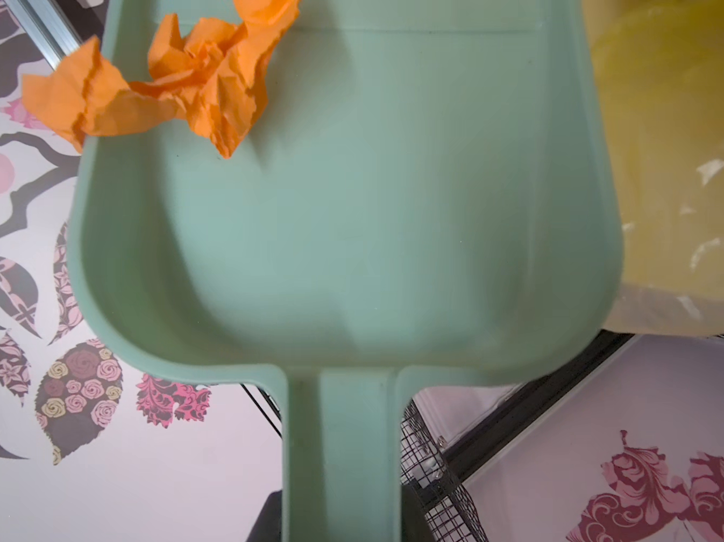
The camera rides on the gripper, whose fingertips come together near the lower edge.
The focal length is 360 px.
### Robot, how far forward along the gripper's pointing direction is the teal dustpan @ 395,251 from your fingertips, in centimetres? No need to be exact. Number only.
6

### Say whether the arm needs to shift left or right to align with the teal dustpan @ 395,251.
right

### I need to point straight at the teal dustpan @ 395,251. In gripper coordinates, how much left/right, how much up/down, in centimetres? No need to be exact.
2 right, then 5 up

